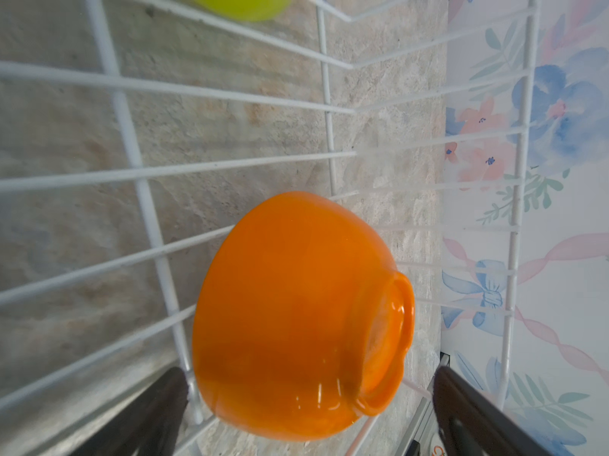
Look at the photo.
### how much further is the spot at (x=566, y=308) than the spot at (x=373, y=170) from the cam
Give it in mm.
159 millimetres

### What's the depth of the spot at (x=298, y=78) in this frame, in mm?
170 millimetres

### depth from camera for the spot at (x=158, y=48)
Give it in mm.
110 millimetres

### Would you say the spot at (x=379, y=52) or the spot at (x=182, y=59) is farther from the camera?
the spot at (x=379, y=52)

### Depth estimate for the spot at (x=559, y=263), please. Give it in mm.
405 millimetres

### Distance between the spot at (x=182, y=59) and the spot at (x=566, y=308) please
Give it in mm.
600 millimetres

